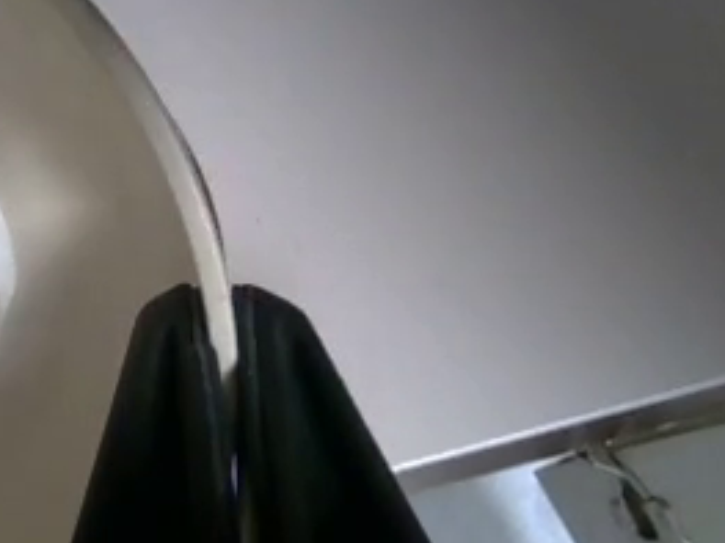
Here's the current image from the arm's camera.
I wonder if point x=541, y=367 is further away from the camera than point x=53, y=224.
(A) No
(B) Yes
(B) Yes
Camera distance of point x=610, y=348?
(A) 246 millimetres
(B) 392 millimetres
(A) 246 millimetres
Estimate how far from the lens point x=17, y=152 is.
(A) 33 millimetres
(B) 166 millimetres
(C) 97 millimetres
(D) 57 millimetres
(B) 166 millimetres
Give me the depth of point x=97, y=367.
(A) 352 millimetres
(B) 238 millimetres
(C) 109 millimetres
(D) 161 millimetres
(D) 161 millimetres
Depth of point x=456, y=106 from the viewer?
(A) 262 millimetres
(B) 127 millimetres
(A) 262 millimetres
